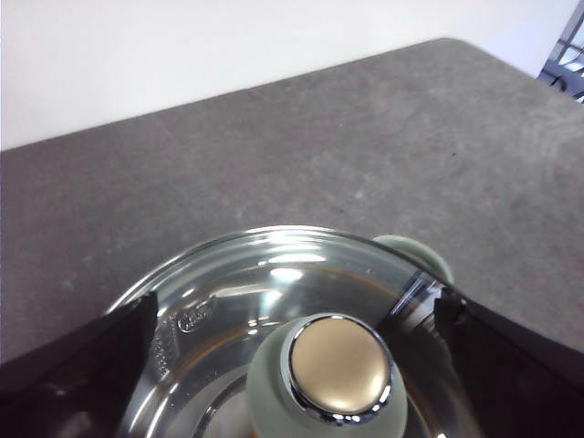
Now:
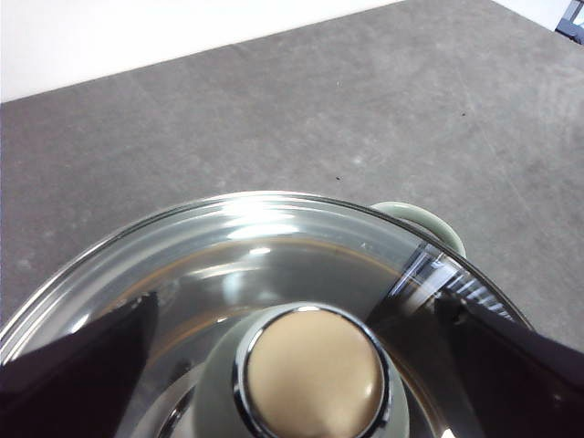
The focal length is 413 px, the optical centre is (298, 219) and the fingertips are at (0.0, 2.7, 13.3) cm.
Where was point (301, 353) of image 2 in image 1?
[329, 348]
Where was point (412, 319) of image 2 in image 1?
[411, 335]
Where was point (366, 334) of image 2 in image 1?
[375, 337]
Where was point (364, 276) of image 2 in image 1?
[369, 297]
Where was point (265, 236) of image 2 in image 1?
[288, 263]
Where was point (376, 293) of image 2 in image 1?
[379, 312]
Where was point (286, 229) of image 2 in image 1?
[305, 257]
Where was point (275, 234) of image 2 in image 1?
[296, 262]
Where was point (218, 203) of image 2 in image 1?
[250, 235]
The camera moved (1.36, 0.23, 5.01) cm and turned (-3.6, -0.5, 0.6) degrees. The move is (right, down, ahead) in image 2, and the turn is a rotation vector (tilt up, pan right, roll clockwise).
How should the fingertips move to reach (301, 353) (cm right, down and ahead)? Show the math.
In image 1: (329, 348)
Lens distortion: small
With the camera's turn undone = (329, 348) rotated by (3.6, 0.5, -0.6) degrees = (333, 320)
Parallax in y = 320 − 353 = -33 px
Pixels from centre = 320 − 219 = 101 px
Depth = (focal length × move down − pixels from centre × move ahead) ÷ parallax = (413 × 0.23 − 101 × 5.01) ÷ (-33) = (94.99 − 506.01) ÷ (-33) = -411.02 ÷ (-33) = 12.5 cm
Right of the camera = (x − centre x) × depth ÷ focal length = (301 − 298) × 12.5 ÷ 413 = 0.1 cm
Down from the camera = (y − centre y) × depth ÷ focal length = (353 − 219) × 12.5 ÷ 413 = 4.1 cm
From the fingertips = (right, down, depth) − fingertips = (0.1, 4.1, 12.5) − (0.0, 2.7, 13.3) = (0.1, 1.4, -0.8) cm
Would the fingertips close on that exact spot? maybe
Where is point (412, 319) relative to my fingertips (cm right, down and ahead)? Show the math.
In image 1: (411, 335)
Lens distortion: small, but the parallax is too slight for a reliable depth
Estimated depth ≈ 22.8 cm
Right of the camera = (x − centre x) × depth ÷ focal length = (412 − 298) × 22.8 ÷ 413 = 6.3 cm
Down from the camera = (y − centre y) × depth ÷ focal length = (319 − 219) × 22.8 ÷ 413 = 5.5 cm
From the fingertips = (right, down, depth) − fingertips = (6.3, 5.5, 22.8) − (0.0, 2.7, 13.3) = (6.3, 2.8, 9.5) cm
Would the fingertips close on that exact spot? no
